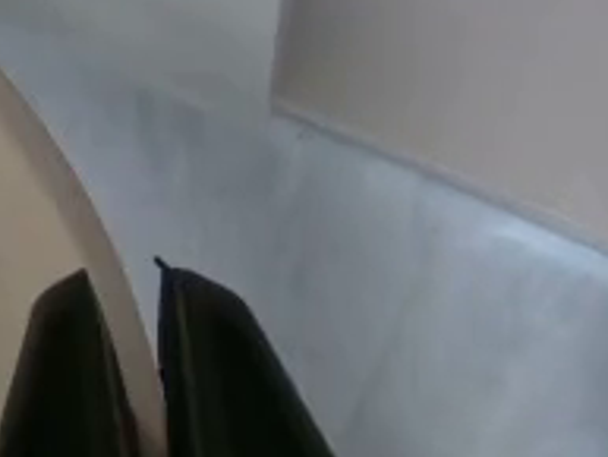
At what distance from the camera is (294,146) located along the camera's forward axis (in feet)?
2.350

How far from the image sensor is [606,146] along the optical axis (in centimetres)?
64.7

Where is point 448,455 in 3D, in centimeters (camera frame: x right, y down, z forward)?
(9.0, 14.7, 68.9)

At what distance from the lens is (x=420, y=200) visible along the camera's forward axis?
71.6cm

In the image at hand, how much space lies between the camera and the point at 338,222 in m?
0.708

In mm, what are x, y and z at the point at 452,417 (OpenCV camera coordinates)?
(92, 123, 693)

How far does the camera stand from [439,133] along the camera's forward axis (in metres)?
0.645

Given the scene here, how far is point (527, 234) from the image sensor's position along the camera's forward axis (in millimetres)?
716

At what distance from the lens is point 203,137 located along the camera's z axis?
0.711 meters

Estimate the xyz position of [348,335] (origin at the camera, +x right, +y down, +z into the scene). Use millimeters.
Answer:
(26, 71, 697)

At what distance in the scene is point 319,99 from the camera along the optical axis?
25.08 inches

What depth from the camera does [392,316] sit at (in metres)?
0.701
